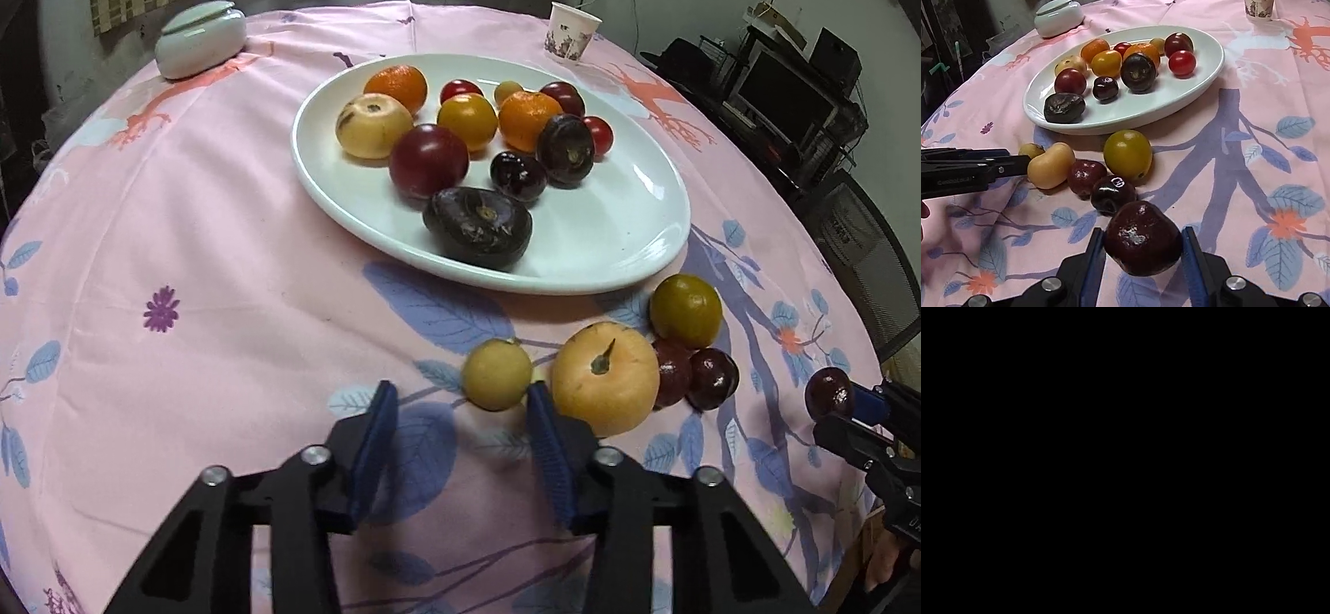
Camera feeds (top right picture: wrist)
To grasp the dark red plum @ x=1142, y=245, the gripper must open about three centimetres.
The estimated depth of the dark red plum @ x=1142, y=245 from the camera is ten centimetres.
